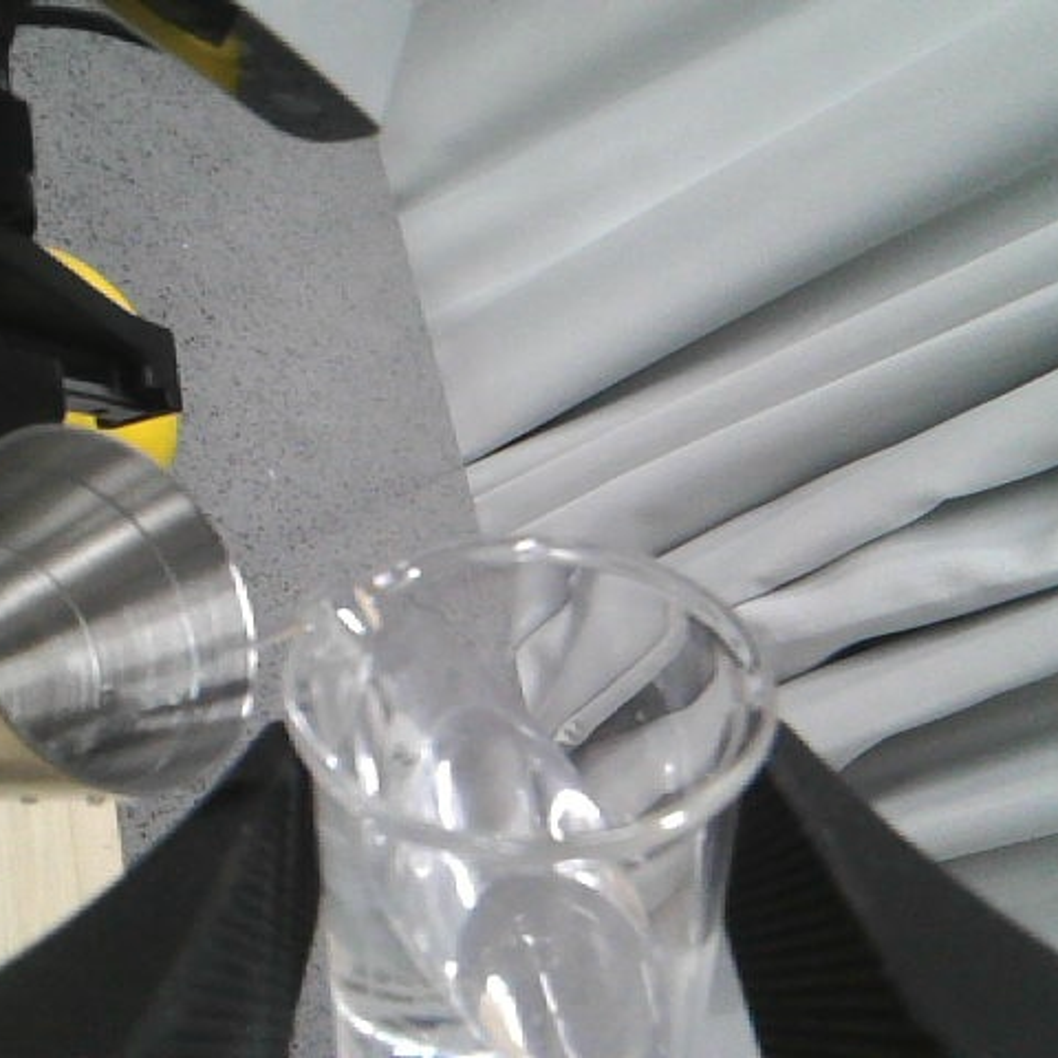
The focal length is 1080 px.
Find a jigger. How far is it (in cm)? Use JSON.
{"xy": [56, 640], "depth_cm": 14.2}
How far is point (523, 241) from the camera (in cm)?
70.0
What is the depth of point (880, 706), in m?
0.52
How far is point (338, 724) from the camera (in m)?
0.12
